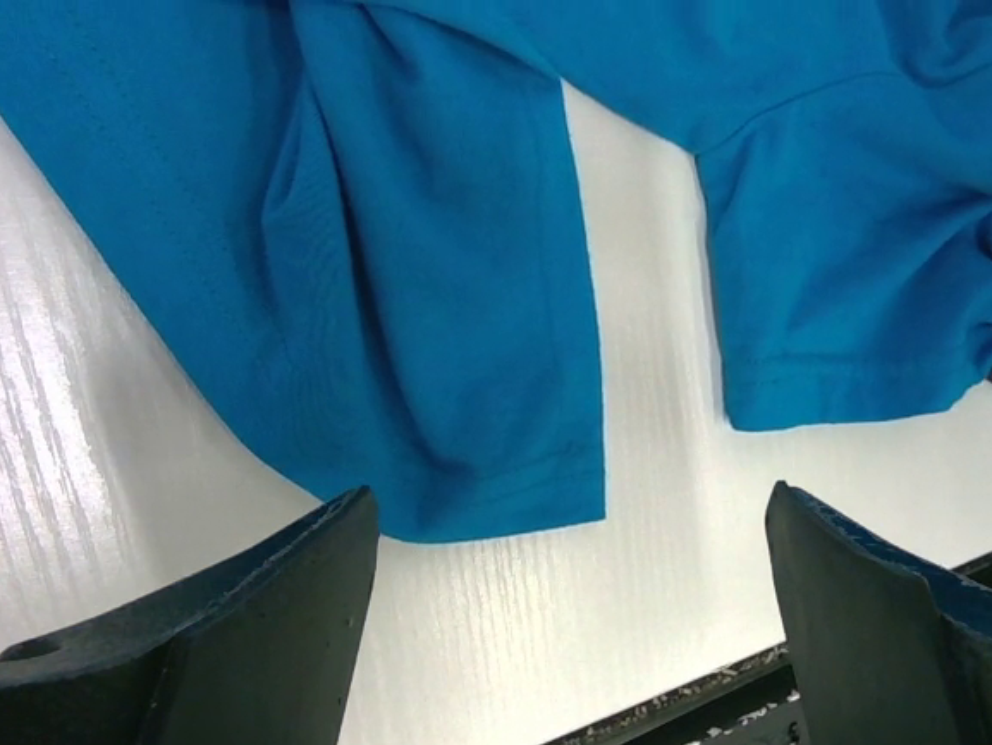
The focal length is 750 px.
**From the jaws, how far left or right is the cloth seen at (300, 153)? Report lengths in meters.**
0.057 to the left

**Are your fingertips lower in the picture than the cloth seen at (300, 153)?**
yes

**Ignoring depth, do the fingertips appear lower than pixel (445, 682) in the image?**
no

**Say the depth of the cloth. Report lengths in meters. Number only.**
0.156

